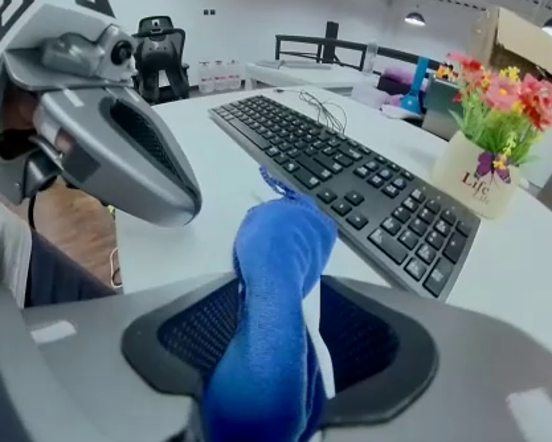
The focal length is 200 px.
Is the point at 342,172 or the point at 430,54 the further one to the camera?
the point at 430,54

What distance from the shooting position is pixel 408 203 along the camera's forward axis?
0.577 feet

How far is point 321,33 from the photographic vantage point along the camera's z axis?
298.8cm

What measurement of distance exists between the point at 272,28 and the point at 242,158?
162.83 inches

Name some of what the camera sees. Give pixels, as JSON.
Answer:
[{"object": "blue cloth", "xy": [277, 271]}]

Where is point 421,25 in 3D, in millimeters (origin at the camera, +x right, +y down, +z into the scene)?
(3542, -4440, 2622)

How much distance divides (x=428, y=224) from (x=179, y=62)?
6.859ft

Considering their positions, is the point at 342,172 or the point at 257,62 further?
the point at 257,62

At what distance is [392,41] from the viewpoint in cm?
340.8

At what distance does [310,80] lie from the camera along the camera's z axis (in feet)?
2.17

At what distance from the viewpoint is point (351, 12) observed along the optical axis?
9.318 ft

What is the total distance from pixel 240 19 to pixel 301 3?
1.36 meters

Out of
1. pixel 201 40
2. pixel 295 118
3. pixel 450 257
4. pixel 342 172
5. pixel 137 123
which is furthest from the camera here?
pixel 201 40

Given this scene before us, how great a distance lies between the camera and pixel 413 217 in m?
0.17

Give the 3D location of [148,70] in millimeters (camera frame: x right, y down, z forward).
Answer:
(-1145, -1256, 1258)

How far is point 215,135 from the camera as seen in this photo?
0.990 feet

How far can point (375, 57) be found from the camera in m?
0.84

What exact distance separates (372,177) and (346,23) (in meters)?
5.40
